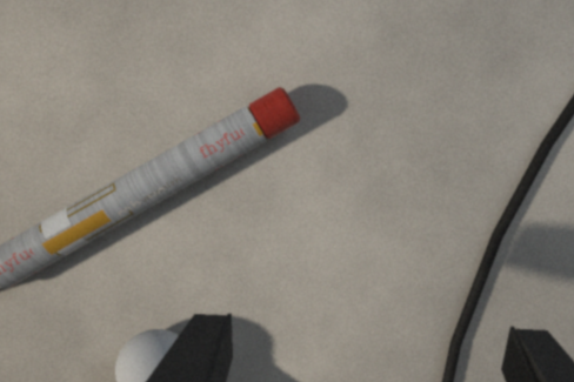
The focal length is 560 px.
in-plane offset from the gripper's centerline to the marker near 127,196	left by 0.070 m and up by 0.013 m
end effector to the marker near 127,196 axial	0.049 m
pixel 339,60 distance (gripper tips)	0.094 m
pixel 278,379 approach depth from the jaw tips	0.047 m
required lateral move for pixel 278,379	left
